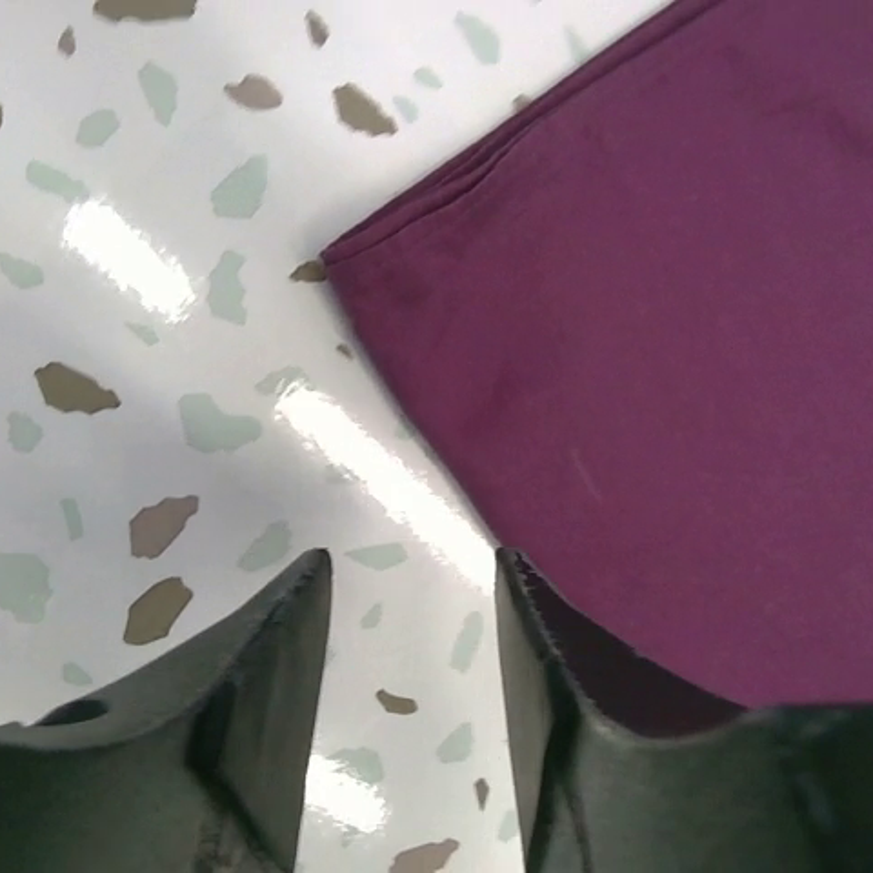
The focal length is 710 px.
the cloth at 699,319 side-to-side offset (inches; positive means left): -3.7
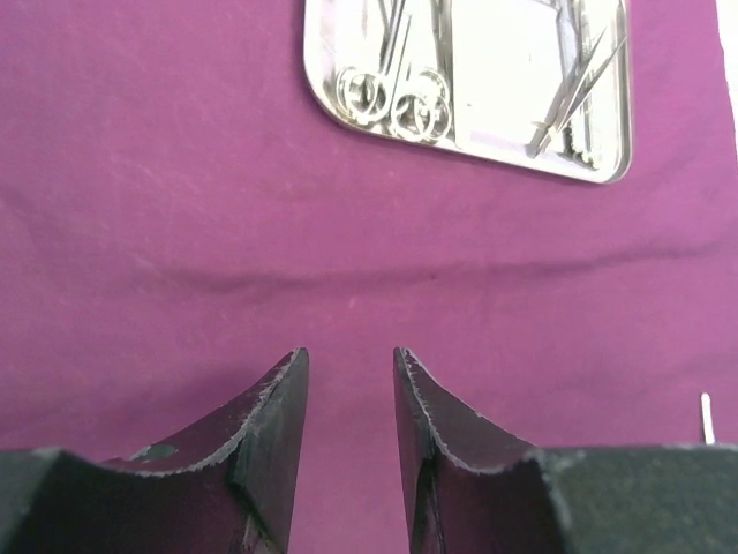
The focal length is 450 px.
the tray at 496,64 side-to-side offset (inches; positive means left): -3.4
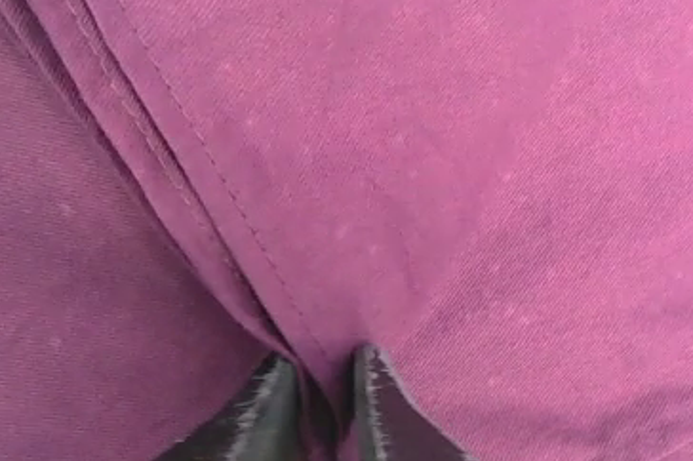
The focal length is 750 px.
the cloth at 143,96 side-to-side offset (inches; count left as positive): 1.3
